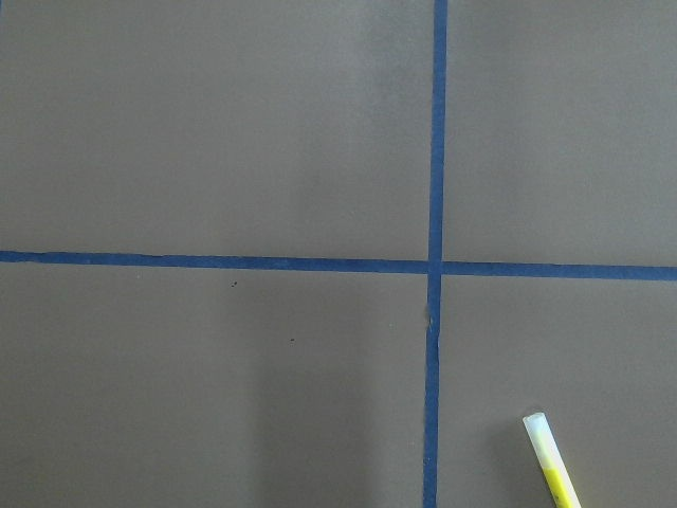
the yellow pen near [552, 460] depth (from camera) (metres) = 0.350
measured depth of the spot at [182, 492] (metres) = 0.390
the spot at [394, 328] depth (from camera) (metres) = 0.379
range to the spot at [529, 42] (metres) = 0.382
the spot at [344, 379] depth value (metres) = 0.381
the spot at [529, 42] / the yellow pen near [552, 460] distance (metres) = 0.315
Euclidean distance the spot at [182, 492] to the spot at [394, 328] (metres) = 0.214
